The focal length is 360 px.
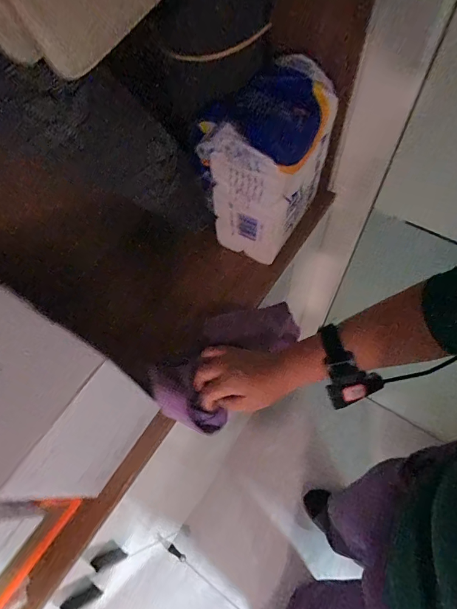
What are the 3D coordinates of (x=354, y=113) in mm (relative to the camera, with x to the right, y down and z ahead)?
(189, -286, 537)

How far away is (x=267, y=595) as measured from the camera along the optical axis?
1065 millimetres

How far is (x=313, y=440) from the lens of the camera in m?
1.270

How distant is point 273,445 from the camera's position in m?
1.265

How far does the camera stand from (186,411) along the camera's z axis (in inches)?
18.06

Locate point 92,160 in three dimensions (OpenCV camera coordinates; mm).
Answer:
(-172, -183, 453)

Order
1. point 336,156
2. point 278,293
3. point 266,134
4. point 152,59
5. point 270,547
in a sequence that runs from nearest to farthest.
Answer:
point 152,59 < point 266,134 < point 336,156 < point 278,293 < point 270,547

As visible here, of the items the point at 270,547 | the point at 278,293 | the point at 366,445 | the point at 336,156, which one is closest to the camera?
the point at 336,156

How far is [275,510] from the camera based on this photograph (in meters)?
1.169

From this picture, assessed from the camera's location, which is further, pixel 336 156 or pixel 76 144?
pixel 336 156

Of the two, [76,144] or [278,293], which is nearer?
[76,144]

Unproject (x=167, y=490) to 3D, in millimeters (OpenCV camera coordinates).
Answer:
(-195, 595, 1146)

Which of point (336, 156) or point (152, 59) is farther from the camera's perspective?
point (336, 156)

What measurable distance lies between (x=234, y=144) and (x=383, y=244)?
387 mm

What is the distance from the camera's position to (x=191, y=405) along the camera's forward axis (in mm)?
465

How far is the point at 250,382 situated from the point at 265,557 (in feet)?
3.133

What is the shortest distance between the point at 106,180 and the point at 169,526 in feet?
3.505

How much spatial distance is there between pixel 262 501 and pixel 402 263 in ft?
2.987

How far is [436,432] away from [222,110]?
123.6cm

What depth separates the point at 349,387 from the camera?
45.1cm

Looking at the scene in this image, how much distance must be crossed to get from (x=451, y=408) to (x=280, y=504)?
649mm

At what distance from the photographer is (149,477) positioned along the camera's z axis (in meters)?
1.141

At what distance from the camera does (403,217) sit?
0.610m
